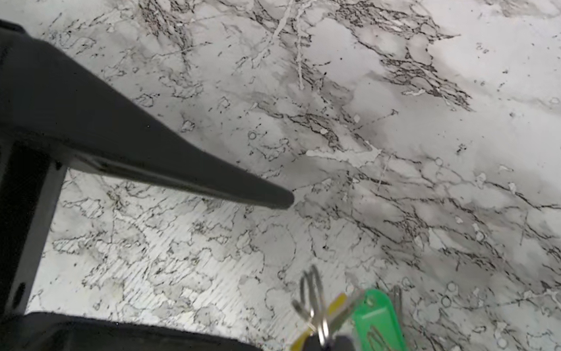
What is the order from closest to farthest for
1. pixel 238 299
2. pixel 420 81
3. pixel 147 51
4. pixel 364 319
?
pixel 364 319 < pixel 238 299 < pixel 420 81 < pixel 147 51

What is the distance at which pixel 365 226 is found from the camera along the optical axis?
0.875 ft

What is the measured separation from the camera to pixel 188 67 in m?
0.327

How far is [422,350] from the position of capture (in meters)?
0.241

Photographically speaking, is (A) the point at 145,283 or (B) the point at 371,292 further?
(A) the point at 145,283

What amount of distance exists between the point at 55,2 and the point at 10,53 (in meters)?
0.313

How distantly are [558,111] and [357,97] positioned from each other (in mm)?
132

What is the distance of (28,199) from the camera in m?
0.146

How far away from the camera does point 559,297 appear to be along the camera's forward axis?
0.772 feet

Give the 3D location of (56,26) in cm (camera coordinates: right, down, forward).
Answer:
(-17.5, -11.2, 36.2)

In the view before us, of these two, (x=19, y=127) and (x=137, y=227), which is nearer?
(x=19, y=127)

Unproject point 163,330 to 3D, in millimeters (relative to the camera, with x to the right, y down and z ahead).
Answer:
(-33, 42, 145)

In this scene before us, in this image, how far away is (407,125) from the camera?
0.282 m

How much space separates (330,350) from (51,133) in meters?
0.076

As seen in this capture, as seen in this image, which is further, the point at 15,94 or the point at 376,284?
the point at 376,284

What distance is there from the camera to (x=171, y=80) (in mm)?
325

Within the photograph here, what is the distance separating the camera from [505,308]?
239 mm

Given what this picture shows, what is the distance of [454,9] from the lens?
0.306 m

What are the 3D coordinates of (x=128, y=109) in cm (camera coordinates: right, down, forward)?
(-3.7, -1.6, 11.5)

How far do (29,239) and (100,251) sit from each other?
0.483 feet

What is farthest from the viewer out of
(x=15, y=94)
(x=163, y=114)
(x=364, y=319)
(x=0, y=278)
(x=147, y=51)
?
(x=147, y=51)

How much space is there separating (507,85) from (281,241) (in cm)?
17.8

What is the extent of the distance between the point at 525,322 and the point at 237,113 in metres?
0.209
